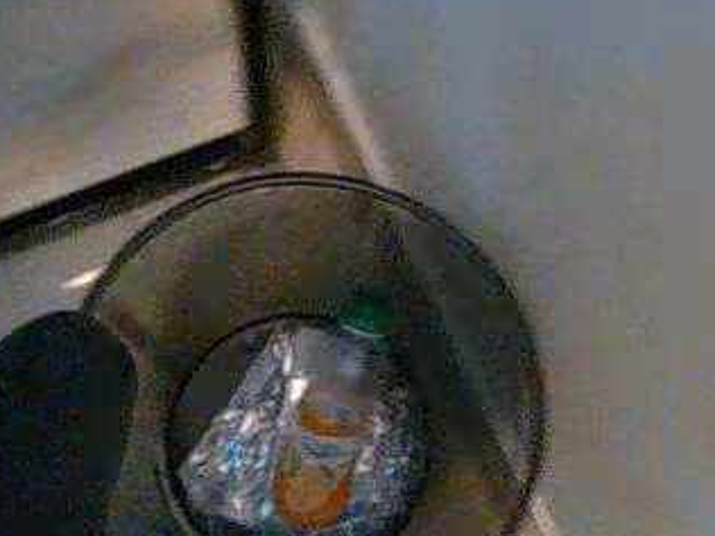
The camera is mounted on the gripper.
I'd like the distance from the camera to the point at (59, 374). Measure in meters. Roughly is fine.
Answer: 0.09 meters
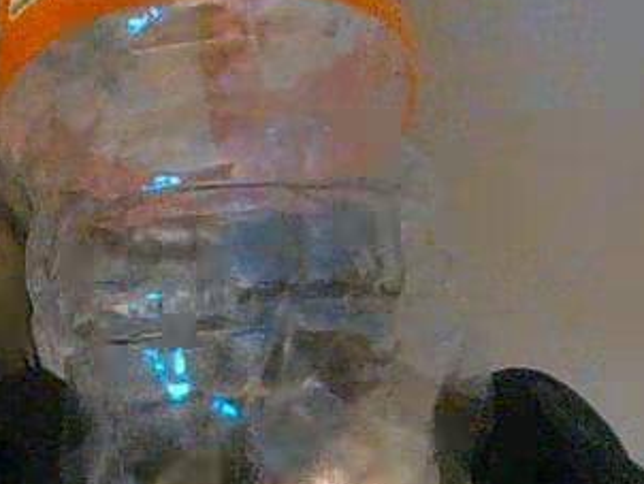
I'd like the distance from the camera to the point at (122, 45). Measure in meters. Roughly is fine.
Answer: 0.10 meters
